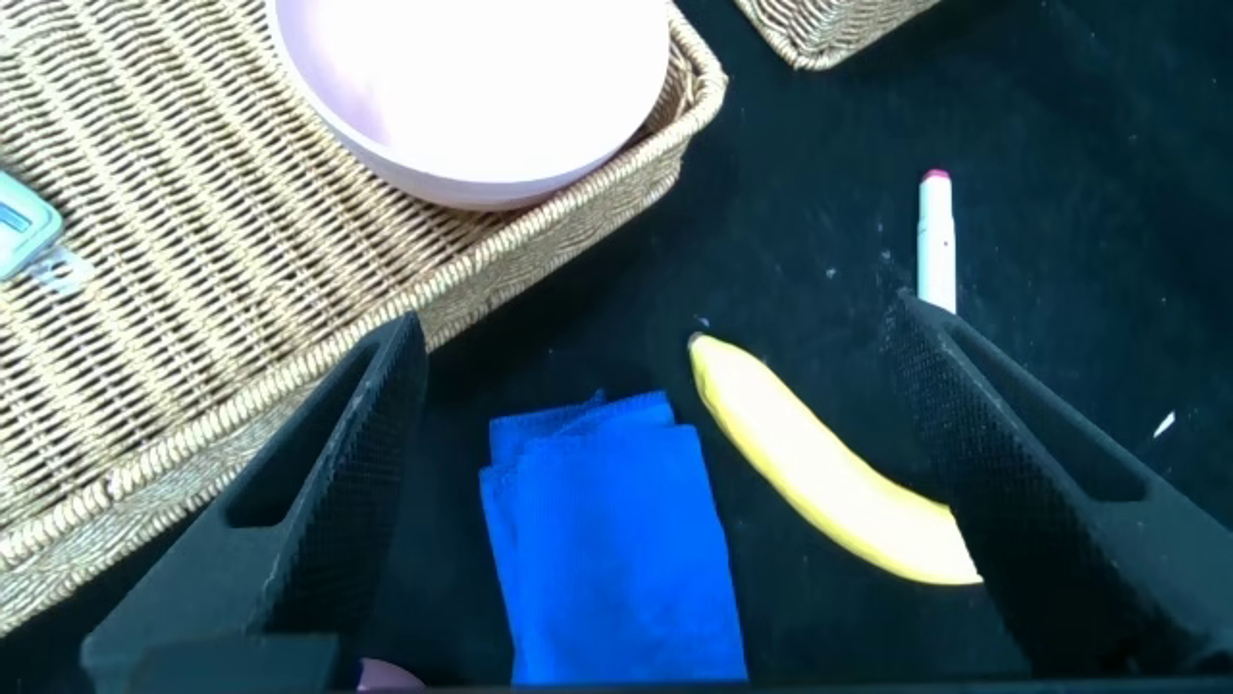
Q1. What is the longest dimension of the banana (inches)? Just the number.
A1. 5.9

Q2. Looking at the picture, what's the actual width of the banana (inches)? Just the number.
A2. 1.4

